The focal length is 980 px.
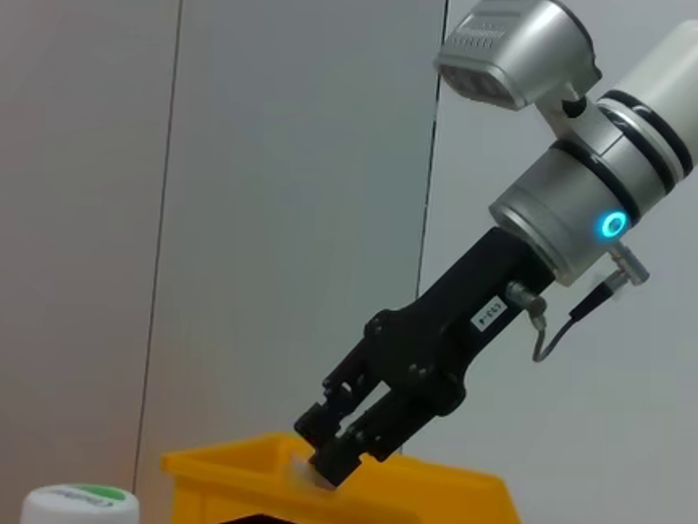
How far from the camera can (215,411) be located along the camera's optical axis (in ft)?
2.484

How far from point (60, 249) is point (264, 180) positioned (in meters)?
0.214

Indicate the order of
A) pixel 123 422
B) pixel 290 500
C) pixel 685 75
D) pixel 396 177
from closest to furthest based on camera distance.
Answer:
1. pixel 685 75
2. pixel 290 500
3. pixel 123 422
4. pixel 396 177

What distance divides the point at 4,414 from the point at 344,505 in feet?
0.686

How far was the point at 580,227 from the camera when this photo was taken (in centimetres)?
50.0

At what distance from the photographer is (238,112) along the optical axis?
75.3 cm

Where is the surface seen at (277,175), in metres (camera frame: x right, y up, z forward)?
(-0.058, 0.070, 0.802)

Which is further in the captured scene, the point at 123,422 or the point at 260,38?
the point at 260,38

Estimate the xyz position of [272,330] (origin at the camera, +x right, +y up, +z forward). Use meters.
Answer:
(-0.063, -0.057, 0.812)

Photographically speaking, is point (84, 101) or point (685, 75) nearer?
point (685, 75)

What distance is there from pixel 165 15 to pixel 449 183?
0.425 meters

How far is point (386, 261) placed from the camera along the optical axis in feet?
3.183

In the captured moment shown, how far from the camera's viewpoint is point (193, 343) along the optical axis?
728mm

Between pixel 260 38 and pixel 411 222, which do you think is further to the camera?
pixel 411 222

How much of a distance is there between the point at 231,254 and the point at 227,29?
0.550 ft

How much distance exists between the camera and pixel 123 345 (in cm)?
66.7

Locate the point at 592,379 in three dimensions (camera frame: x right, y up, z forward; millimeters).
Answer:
(234, -113, 945)

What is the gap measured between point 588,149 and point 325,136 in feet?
1.282

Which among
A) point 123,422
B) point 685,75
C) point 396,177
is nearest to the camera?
point 685,75

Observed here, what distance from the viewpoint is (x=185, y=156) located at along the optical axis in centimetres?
70.5

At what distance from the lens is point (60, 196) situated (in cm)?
61.1

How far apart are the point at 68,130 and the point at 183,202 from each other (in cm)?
11.6

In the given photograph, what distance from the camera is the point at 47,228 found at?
604 millimetres
